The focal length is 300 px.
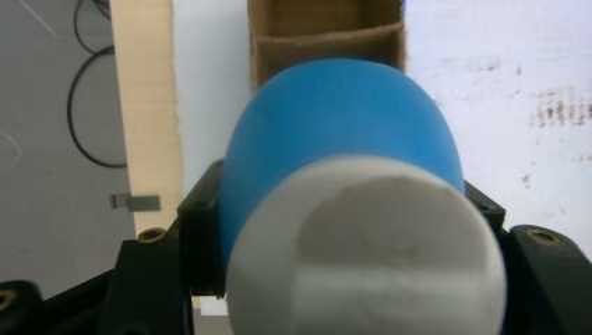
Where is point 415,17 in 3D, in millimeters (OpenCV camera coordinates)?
(137, -170, 341)

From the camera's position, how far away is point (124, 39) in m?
0.363

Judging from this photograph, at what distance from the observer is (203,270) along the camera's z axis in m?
0.086

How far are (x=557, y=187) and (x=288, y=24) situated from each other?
36.9 centimetres

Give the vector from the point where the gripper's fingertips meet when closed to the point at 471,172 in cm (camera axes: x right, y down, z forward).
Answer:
(19.8, 0.0, 24.4)

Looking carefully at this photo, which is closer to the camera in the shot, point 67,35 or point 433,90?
point 433,90

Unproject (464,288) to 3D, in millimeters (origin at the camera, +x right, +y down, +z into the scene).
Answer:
(34, 24, 60)

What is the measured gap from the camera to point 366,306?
0.060 meters

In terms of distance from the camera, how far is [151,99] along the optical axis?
0.371 meters

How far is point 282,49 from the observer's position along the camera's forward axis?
199 millimetres

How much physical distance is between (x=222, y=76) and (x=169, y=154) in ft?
0.387

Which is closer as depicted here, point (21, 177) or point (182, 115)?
point (182, 115)

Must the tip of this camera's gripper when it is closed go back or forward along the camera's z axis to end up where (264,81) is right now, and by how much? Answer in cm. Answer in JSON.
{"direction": "forward", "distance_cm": 10.1}

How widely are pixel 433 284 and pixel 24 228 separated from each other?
1.305m

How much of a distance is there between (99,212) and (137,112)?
0.763m

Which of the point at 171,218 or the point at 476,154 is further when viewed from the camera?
the point at 171,218

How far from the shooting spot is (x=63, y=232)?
0.977m

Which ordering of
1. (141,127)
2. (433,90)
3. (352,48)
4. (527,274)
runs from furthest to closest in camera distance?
(141,127) → (433,90) → (352,48) → (527,274)

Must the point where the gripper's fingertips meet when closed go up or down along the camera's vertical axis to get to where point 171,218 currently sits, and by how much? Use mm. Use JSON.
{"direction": "down", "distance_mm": 60}

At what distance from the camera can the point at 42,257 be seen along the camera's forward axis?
987 mm

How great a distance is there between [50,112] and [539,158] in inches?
47.80

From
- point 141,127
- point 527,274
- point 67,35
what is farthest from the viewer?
point 67,35

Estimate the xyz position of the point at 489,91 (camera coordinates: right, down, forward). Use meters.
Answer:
(0.225, -0.087, 0.346)

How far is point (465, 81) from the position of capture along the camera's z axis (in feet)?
1.135

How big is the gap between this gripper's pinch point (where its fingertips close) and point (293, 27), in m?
0.285

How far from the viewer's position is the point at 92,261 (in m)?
0.984

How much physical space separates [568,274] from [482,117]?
0.332 metres
